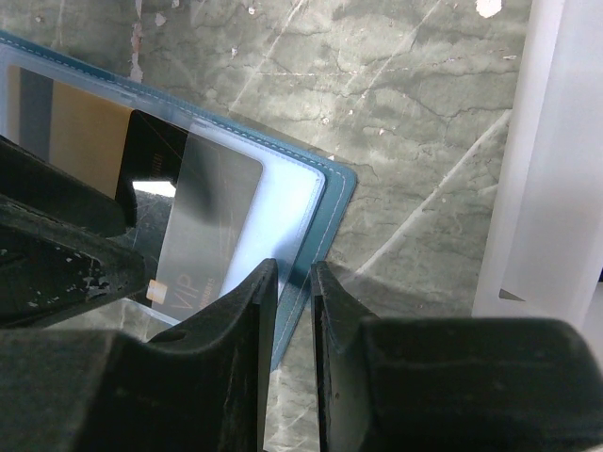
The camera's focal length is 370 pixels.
In terms of distance to the camera, between the spot at 275,381 and the spot at 129,150 the larger belongs to the spot at 275,381.
Between the spot at 512,103 and the spot at 220,39, the distance is 4.0 inches.
Given the spot at 305,264 and the spot at 512,103, the farther one from the lens is the spot at 305,264.
In the comparison between the spot at 589,248 and the spot at 220,39, the closer to the camera is the spot at 589,248.
Along the camera's viewing axis, the spot at 220,234 is 6.0 inches out.
